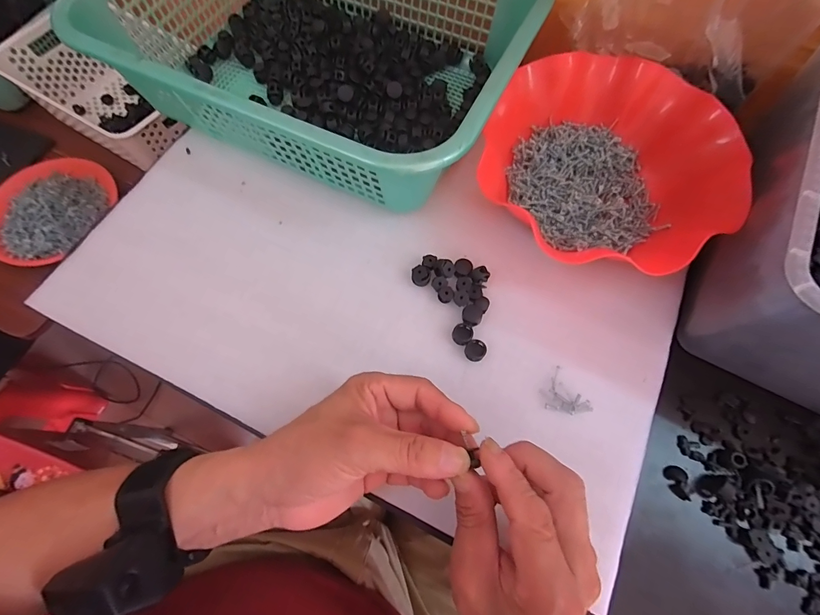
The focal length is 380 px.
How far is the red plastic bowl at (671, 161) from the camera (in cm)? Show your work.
Edges: (477, 166), (751, 166)
Actual span ~ 24.7 cm
Span in the image = 751 - 477 = 274 px
Distance from the camera = focal length * actual span / span in the image = 380 * 24.7 / 274 = 34.3 cm
